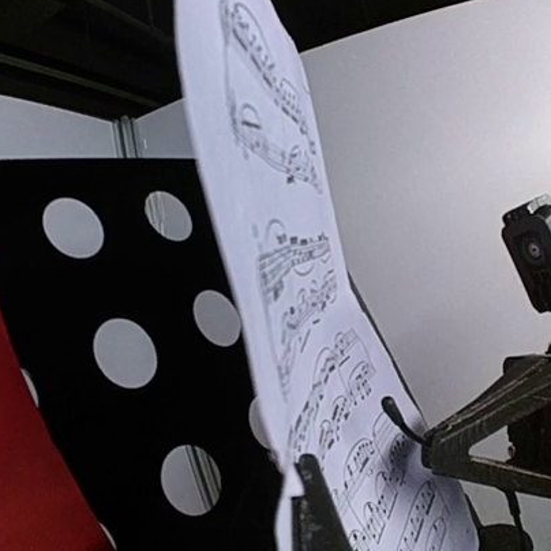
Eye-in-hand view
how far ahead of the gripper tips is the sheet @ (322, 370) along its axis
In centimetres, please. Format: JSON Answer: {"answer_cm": 3.9}
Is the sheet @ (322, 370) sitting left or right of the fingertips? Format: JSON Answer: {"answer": "right"}
